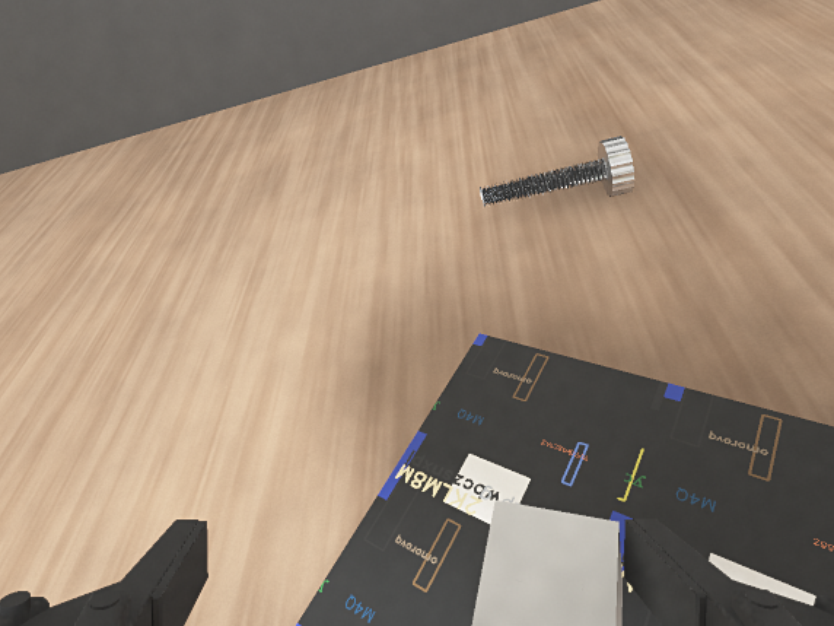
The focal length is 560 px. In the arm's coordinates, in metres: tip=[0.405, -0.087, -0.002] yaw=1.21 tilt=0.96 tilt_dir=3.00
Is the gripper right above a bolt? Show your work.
Bolt: at (602, 169)
Going straight down, the gripper lands at: (453, 616)
Error right in the picture ≈ 0.100 m
Error up in the picture ≈ 0.191 m
Picture right, in the arm's axes = (cos(yaw), sin(yaw)) = (cos(1.21), sin(1.21)) = (0.353, 0.936)
Picture up, in the arm's axes = (-sin(yaw), cos(yaw)) = (-0.936, 0.353)
Move = error right * picture right + error up * picture up = 0.100 * (0.353, 0.936) + 0.191 * (-0.936, 0.353) = (-0.143, 0.161) m
Target = tip + move = (0.405, -0.087) + (-0.143, 0.161) = (0.262, 0.074) m
Distance to move = sqrt((-0.143)^2 + 0.161^2) = 0.215 m
Lined up (within 0.02 m)? 0.215 >= 0.02, so no
